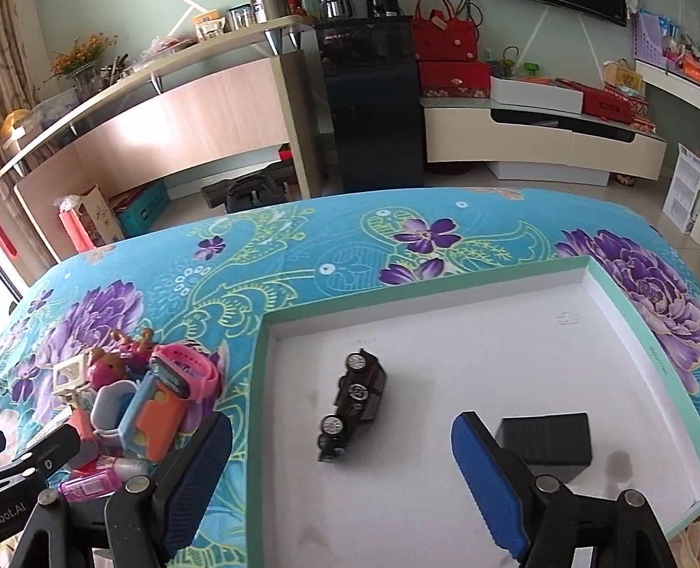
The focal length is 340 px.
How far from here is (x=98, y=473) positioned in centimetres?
16.5

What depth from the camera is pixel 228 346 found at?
27.5 centimetres

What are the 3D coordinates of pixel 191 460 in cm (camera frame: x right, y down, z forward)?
(-4.4, 4.7, 7.5)

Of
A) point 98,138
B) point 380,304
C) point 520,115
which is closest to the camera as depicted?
point 380,304

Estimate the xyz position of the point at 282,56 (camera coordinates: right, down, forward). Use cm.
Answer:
(-18.0, -65.2, 77.9)

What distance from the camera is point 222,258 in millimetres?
359

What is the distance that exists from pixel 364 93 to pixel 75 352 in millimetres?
1137

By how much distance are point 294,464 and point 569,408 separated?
188 millimetres

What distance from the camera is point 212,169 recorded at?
1601mm

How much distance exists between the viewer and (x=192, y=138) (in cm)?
129.4

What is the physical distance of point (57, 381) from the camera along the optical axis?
234 mm

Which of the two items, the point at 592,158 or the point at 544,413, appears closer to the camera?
the point at 544,413

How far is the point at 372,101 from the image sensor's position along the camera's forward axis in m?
1.079

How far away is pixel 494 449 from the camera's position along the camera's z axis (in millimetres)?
82

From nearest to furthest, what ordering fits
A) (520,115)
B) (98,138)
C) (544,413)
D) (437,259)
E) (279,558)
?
(279,558) → (544,413) → (437,259) → (520,115) → (98,138)

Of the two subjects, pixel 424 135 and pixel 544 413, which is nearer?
pixel 544 413

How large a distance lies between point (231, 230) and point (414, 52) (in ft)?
3.211

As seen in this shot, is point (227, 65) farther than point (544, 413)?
Yes

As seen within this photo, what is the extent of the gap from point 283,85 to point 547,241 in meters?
0.800

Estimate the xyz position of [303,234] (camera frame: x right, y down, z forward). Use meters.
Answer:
(-0.050, -0.055, 0.366)

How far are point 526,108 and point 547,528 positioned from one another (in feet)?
4.781

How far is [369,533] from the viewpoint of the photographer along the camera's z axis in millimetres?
147

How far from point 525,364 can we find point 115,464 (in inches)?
12.27
